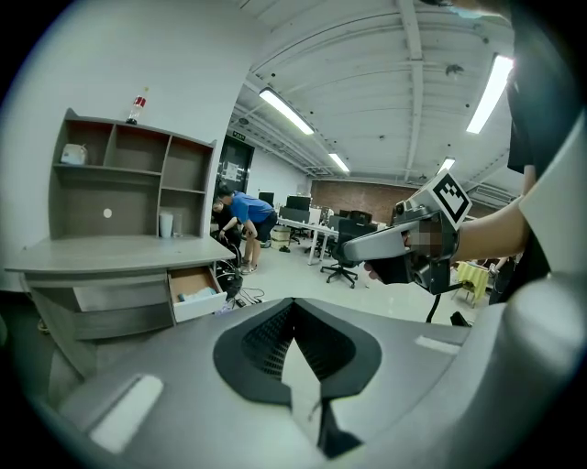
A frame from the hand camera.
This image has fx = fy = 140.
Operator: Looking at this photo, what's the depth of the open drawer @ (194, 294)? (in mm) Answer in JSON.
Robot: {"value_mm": 461}
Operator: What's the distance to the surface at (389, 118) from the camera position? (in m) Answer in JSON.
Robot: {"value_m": 1.747}
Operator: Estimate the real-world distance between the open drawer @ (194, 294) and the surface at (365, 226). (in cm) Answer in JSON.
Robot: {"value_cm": 184.1}
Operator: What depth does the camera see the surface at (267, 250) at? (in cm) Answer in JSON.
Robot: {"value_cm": 304.6}
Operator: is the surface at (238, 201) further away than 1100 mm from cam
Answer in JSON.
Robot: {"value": true}
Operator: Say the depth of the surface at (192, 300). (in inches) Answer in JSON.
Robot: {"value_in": 15.5}
